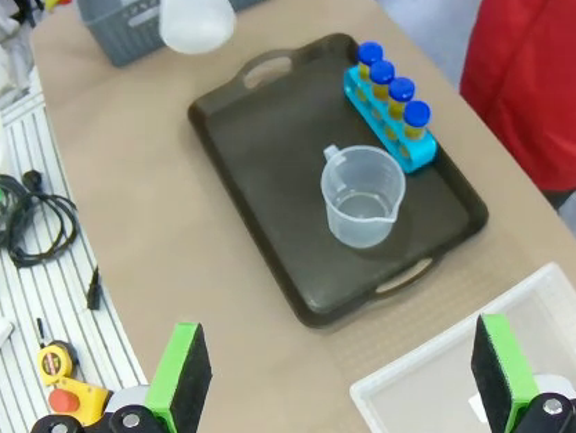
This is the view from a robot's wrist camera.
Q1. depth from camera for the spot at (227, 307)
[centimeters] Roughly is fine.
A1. 65 cm.

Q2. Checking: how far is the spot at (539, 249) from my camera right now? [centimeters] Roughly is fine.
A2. 62 cm.

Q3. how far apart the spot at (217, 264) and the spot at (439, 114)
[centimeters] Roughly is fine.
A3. 39 cm.

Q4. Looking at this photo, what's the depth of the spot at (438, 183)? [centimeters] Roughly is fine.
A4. 67 cm.

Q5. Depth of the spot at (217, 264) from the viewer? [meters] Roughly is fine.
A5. 0.67 m.

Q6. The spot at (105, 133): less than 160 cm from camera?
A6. Yes.

